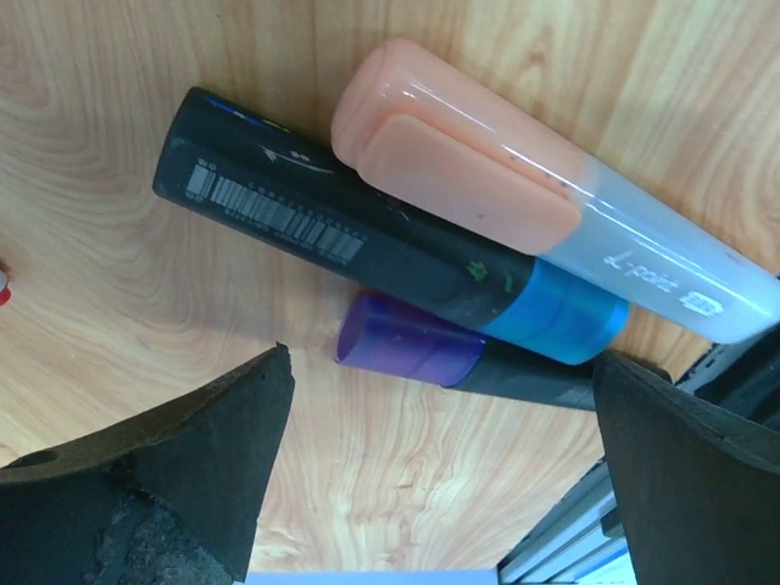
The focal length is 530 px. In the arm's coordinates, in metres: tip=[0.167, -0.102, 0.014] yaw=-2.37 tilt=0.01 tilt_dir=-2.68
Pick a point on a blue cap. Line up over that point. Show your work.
Blue cap: at (558, 310)
Spot straight below the gripper: (441, 359)
Error right in the image ≈ 0.027 m
Error up in the image ≈ 0.032 m
Image right, in the arm's axes = (cos(yaw), sin(yaw)) = (cos(-2.37), sin(-2.37)) = (-0.717, -0.697)
Image up, in the arm's axes = (-sin(yaw), cos(yaw)) = (0.697, -0.717)
Move = error right · image right + error up · image up = 0.027 · (-0.717, -0.697) + 0.032 · (0.697, -0.717) = (0.003, -0.042) m
Target = tip + move = (0.167, -0.102) + (0.003, -0.042) = (0.170, -0.144) m
Distance to move = √(0.003² + (-0.042)²) = 0.042 m
Lined up to begin with (within 0.02 m)? 0.042 ≥ 0.02, so no
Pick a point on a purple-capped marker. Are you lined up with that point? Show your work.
Purple-capped marker: at (408, 345)
Spot straight below the gripper: (441, 359)
Error right in the image ≈ -0.008 m
Error up in the image ≈ 0.018 m
Image right, in the arm's axes = (cos(yaw), sin(yaw)) = (cos(-2.37), sin(-2.37)) = (-0.717, -0.697)
Image up, in the arm's axes = (-sin(yaw), cos(yaw)) = (0.697, -0.717)
Move = error right · image right + error up · image up = -0.008 · (-0.717, -0.697) + 0.018 · (0.697, -0.717) = (0.018, -0.007) m
Target = tip + move = (0.167, -0.102) + (0.018, -0.007) = (0.185, -0.109) m
Distance to move = √(0.018² + (-0.007)²) = 0.019 m
Lined up (within 0.02 m)? 0.019 < 0.02, so yes
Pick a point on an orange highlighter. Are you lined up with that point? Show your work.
Orange highlighter: at (555, 201)
Spot straight below the gripper: (441, 359)
Error right in the image ≈ 0.020 m
Error up in the image ≈ 0.066 m
Image right, in the arm's axes = (cos(yaw), sin(yaw)) = (cos(-2.37), sin(-2.37)) = (-0.717, -0.697)
Image up, in the arm's axes = (-sin(yaw), cos(yaw)) = (0.697, -0.717)
Move = error right · image right + error up · image up = 0.020 · (-0.717, -0.697) + 0.066 · (0.697, -0.717) = (0.032, -0.061) m
Target = tip + move = (0.167, -0.102) + (0.032, -0.061) = (0.199, -0.163) m
Distance to move = √(0.032² + (-0.061)²) = 0.069 m
Lined up (within 0.02 m)? 0.069 ≥ 0.02, so no
